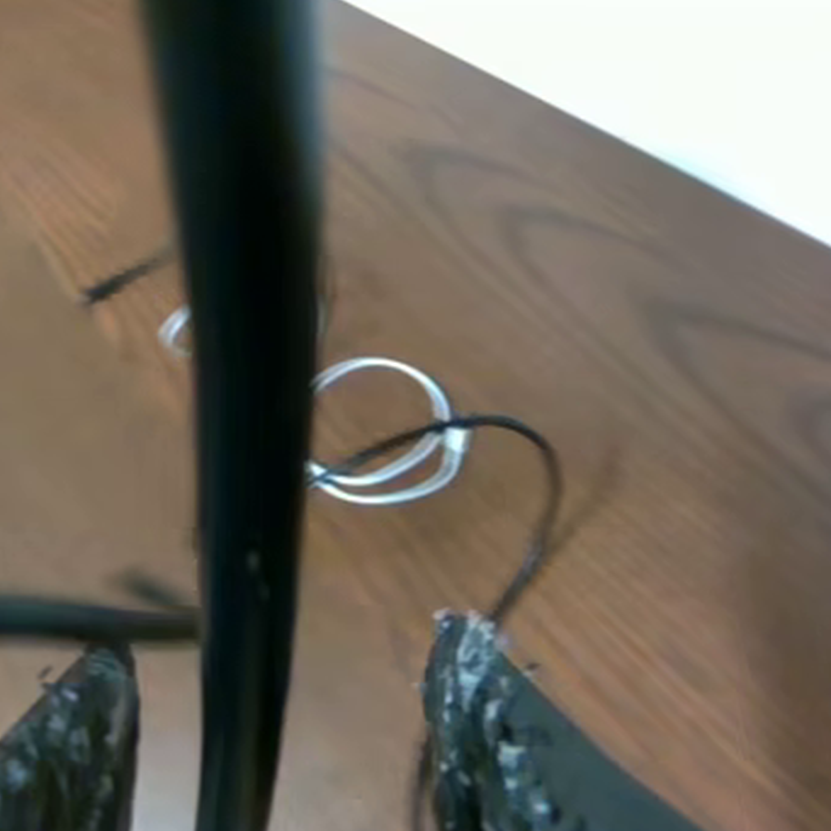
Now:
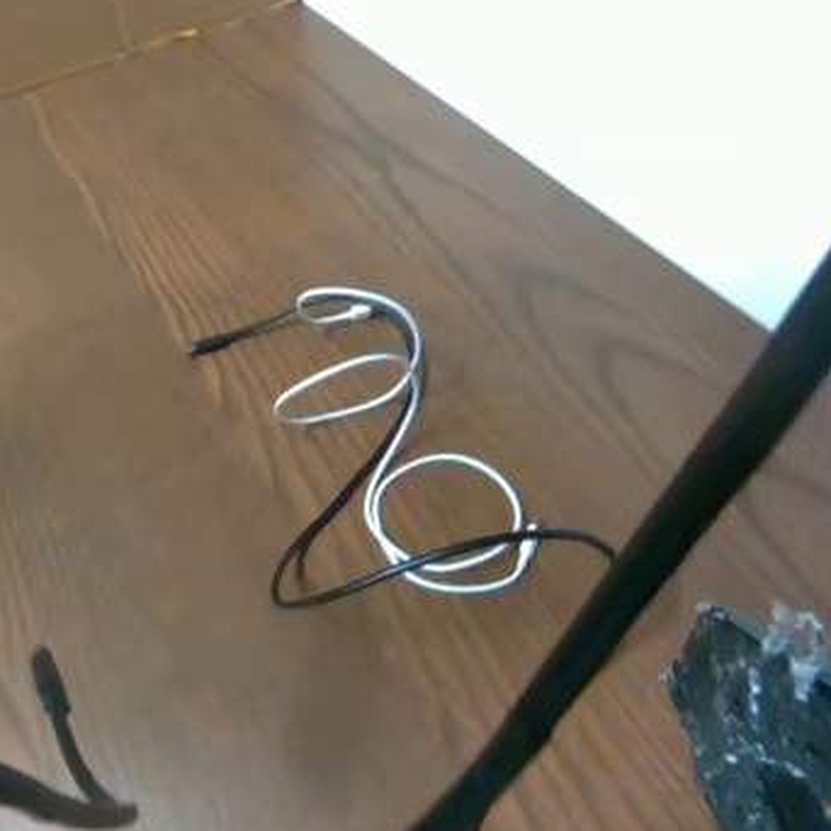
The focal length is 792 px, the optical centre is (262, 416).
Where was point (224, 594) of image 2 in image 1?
[151, 548]
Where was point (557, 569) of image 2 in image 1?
[488, 459]
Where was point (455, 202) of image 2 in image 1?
[342, 95]
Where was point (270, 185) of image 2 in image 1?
[147, 111]
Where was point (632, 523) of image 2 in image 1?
[559, 396]
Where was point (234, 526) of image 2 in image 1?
[152, 475]
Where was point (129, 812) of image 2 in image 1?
hidden
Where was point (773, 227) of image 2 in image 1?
[669, 59]
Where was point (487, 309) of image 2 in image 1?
[388, 202]
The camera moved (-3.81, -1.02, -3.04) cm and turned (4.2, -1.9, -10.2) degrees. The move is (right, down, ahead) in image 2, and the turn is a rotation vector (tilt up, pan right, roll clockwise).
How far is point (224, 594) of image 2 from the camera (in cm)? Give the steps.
Same point in image 1: (151, 548)
Lens distortion: small
With the camera's turn undone = (151, 548) rotated by (-4.2, 1.9, 10.2) degrees = (149, 588)
Parallax in x = 149 - 224 = -75 px
Pixels from centre = 149 - 262 = -113 px
Depth = (focal length · move right - pixels from centre · move ahead) / parallax = (792 · (-3.81) - (-113) · (-3.04)) / (-75) = (-3017.52 - 343.52) / (-75) = -3361.04 / (-75) = 44.8 cm
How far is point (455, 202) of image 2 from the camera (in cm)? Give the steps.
Same point in image 1: (342, 95)
Lens distortion: small
With the camera's turn undone = (342, 95) rotated by (-4.2, 1.9, 10.2) degrees = (416, 180)
Parallax in x = 416 - 455 = -39 px
Pixels from centre = 416 - 262 = 154 px
Depth = (focal length · move right - pixels from centre · move ahead) / parallax = (792 · (-3.81) - 154 · (-3.04)) / (-39) = (-3017.52 - (-468.16)) / (-39) = -2549.36 / (-39) = 65.4 cm
